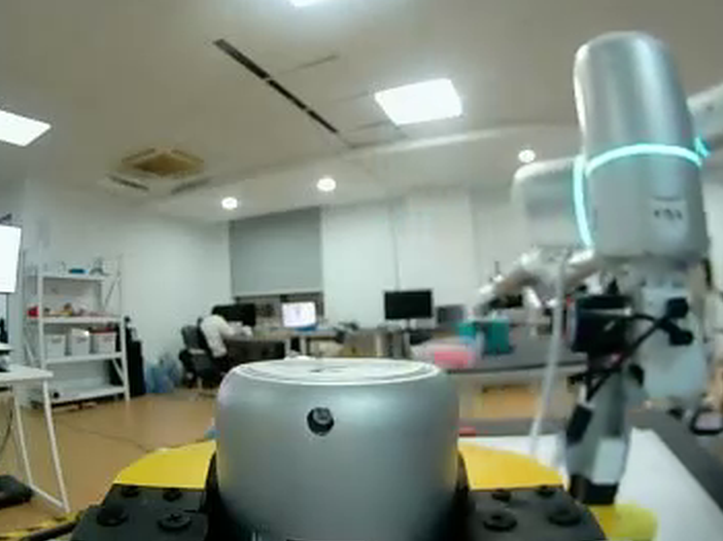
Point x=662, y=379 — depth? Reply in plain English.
It's roughly 0.8ft from the lens.
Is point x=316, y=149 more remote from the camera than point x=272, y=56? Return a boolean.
true
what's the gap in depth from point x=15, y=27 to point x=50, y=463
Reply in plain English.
My estimate is 1.5ft.
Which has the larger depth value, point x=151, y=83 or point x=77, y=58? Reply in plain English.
My answer is point x=151, y=83.
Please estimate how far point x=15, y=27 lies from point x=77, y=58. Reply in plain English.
~1.7ft
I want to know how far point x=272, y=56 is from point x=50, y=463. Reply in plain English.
Just about 10.2ft.
